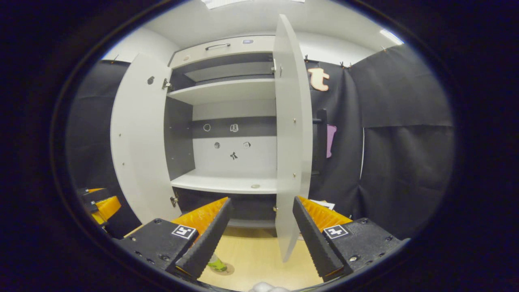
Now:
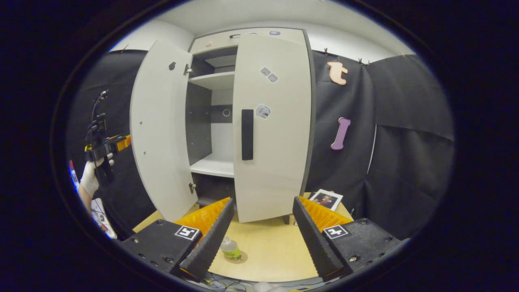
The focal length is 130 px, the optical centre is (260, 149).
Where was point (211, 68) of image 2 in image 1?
[191, 82]
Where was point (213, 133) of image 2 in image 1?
[195, 149]
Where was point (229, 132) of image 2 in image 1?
[211, 146]
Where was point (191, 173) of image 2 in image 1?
[172, 188]
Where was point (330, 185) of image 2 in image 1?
[321, 194]
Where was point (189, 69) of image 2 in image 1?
[168, 84]
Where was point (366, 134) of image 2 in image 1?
[355, 139]
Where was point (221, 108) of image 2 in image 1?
[203, 123]
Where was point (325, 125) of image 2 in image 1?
hidden
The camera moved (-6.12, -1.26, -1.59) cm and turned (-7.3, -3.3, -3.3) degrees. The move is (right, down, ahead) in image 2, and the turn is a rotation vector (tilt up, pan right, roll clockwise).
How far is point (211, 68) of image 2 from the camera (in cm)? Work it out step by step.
In image 1: (191, 82)
Lens distortion: too large to triangulate
Depth by eye ≈ 56.6 cm
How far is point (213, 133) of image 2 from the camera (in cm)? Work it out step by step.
In image 1: (195, 149)
Lens distortion: too large to triangulate
Depth by eye ≈ 70.7 cm
